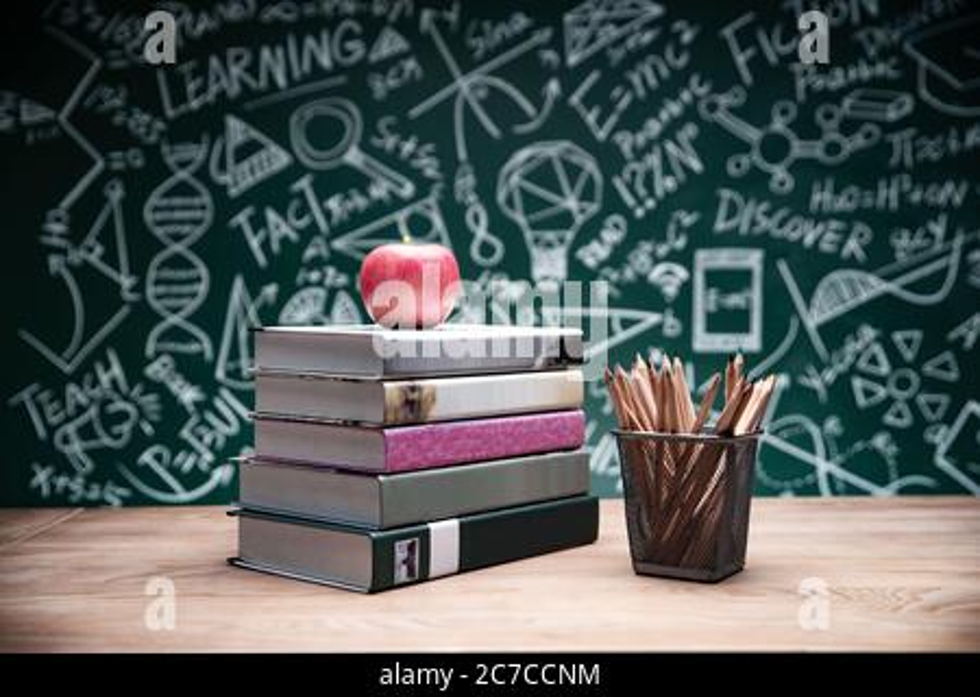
Query: How long would a straight line from the black book at (412, 545) to the gray book at (408, 491) be? Answer in a sentence.
Result: A straight line from the black book at (412, 545) to the gray book at (408, 491) would be 0.04m long.
Query: What distance is there between the pink book at (417, 441) and the red apple at (410, 284)? Answer in a sentence.
Result: The vector from the pink book at (417, 441) to the red apple at (410, 284) has a length of 0.15m.
Query: Ignore everything else; how wide is the metal pencil cup? Answer in a sentence.
Result: A gripper closing on the metal pencil cup needs an opening of about 0.09m.
Query: How wide is the red apple where the fingers would close on it? Answer in a sentence.
Result: The estimated width of the red apple is 0.08m.
